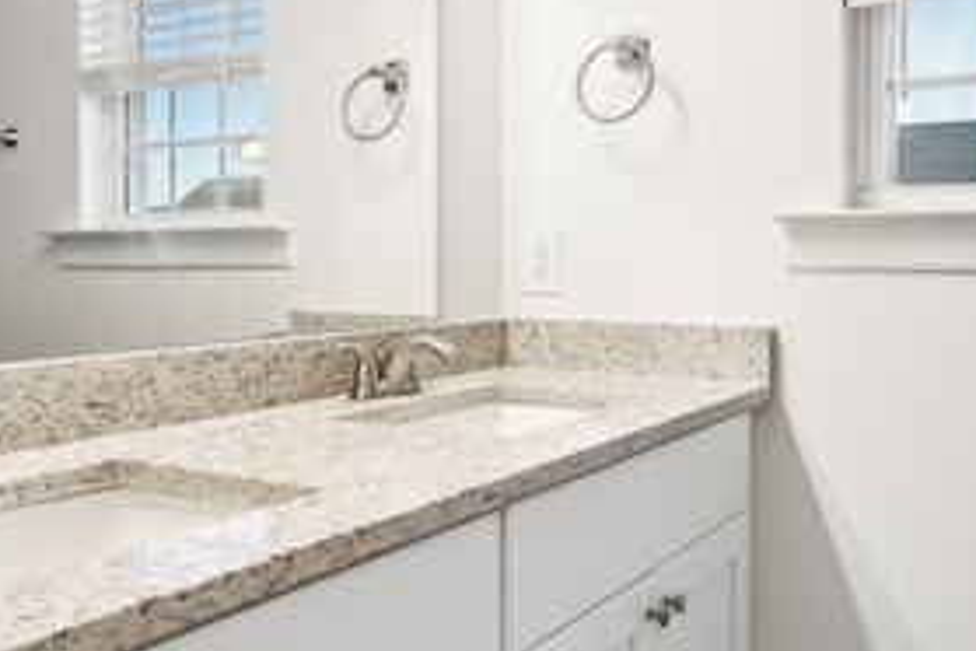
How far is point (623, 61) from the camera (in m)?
1.84
